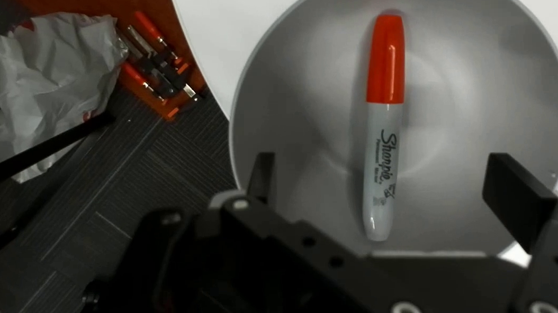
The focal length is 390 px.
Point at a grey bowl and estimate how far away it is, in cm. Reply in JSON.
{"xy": [475, 66], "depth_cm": 23.1}
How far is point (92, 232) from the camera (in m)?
1.16
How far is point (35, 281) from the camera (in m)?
1.22
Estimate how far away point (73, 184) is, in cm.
111.8
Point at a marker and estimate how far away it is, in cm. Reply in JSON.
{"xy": [385, 130], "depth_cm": 23.0}
